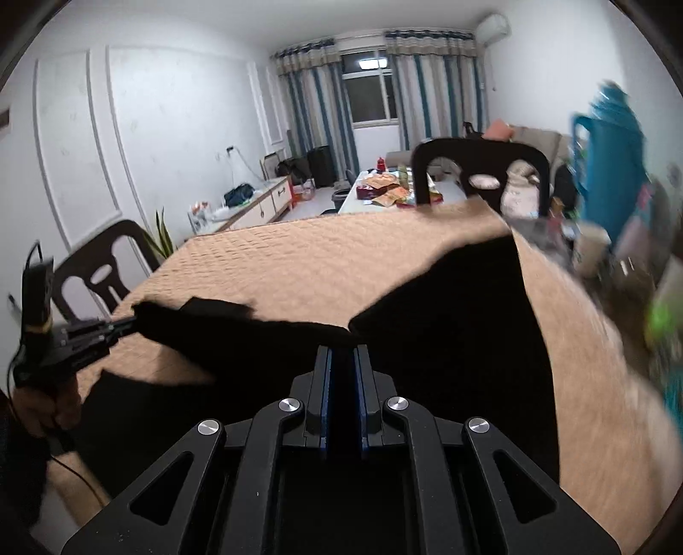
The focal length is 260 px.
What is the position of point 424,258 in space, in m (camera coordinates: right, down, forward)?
(0.146, -0.048, 0.432)

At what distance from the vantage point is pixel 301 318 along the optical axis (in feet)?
1.182

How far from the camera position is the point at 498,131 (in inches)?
88.77

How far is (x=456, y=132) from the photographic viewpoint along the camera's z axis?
3.293 meters

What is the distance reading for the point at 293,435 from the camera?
7.1 centimetres

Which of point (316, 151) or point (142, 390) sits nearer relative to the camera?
point (142, 390)

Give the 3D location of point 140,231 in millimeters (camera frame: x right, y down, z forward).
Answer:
(-664, -186, 679)

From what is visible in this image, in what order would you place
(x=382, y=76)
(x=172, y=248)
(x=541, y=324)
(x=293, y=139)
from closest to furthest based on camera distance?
1. (x=541, y=324)
2. (x=172, y=248)
3. (x=382, y=76)
4. (x=293, y=139)

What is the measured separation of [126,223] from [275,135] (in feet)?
11.514

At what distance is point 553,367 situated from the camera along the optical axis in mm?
210

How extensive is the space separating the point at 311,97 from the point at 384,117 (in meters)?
1.220

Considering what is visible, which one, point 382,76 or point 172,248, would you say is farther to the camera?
point 382,76

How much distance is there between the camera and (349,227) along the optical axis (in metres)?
0.583

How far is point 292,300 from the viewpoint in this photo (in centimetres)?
39.7

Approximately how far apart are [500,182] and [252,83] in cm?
362.3

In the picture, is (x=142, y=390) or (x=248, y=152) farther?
(x=248, y=152)

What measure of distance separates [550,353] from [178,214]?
227.0 centimetres

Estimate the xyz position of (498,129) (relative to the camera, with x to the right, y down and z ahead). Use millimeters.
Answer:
(1867, -1843, 2261)

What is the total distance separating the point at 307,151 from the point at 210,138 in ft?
7.136

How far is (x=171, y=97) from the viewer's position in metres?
1.441

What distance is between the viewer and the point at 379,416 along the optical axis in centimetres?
7.8

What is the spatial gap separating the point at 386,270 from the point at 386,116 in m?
4.128

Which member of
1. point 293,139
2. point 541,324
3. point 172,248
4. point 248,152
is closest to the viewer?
point 541,324
